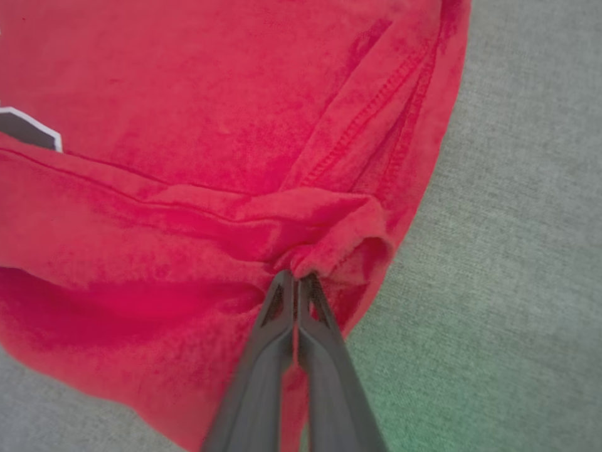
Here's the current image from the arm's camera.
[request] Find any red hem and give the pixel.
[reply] <342, 245>
